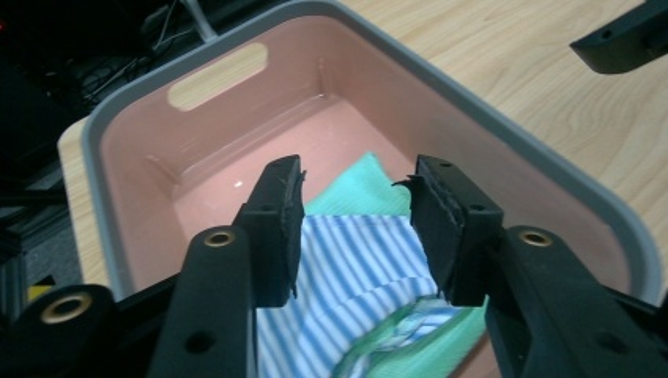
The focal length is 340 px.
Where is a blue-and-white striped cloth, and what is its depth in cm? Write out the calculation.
Position in the image: (363, 277)
Edge pixels: (346, 216), (346, 350)
Size in the image = 350 - 216 = 134 px
Real size: about 7.6 cm
Depth = focal length * real size / size in the image = 340 * 7.6 / 134 = 19.3 cm
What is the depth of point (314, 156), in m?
0.281
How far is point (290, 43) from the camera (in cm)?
27.1
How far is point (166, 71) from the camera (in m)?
0.240
